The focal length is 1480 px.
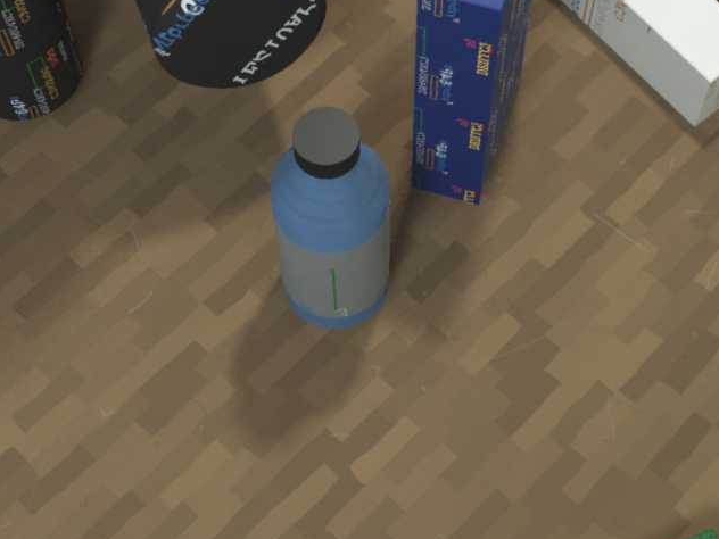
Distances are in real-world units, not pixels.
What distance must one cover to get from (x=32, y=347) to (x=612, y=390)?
30.3 cm

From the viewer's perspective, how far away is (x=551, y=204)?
2.655 feet

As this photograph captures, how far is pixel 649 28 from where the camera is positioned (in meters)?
0.81

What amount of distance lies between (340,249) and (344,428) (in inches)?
4.28

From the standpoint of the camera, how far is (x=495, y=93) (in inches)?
28.47

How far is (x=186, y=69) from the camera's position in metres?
0.73

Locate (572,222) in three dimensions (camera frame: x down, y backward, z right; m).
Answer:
(-0.026, -0.804, 0.116)

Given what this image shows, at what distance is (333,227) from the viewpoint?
68.0 centimetres

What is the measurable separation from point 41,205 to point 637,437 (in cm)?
34.4

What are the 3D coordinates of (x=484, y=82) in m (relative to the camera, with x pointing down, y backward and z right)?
(-0.089, -0.700, 0.059)

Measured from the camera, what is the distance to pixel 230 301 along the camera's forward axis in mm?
787

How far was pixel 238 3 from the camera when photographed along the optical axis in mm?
706

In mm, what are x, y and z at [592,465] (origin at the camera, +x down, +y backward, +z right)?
(99, -744, 118)

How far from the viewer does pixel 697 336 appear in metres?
0.77

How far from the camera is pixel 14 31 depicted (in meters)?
0.76
